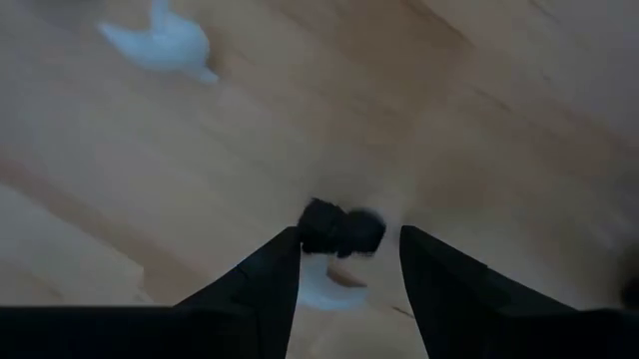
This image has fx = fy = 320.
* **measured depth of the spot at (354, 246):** 11.1 centimeters
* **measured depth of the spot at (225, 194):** 12.3 centimeters
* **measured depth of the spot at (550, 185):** 9.8 centimeters
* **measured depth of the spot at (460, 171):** 10.2 centimeters
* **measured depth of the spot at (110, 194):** 13.5 centimeters
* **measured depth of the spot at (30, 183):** 14.1 centimeters
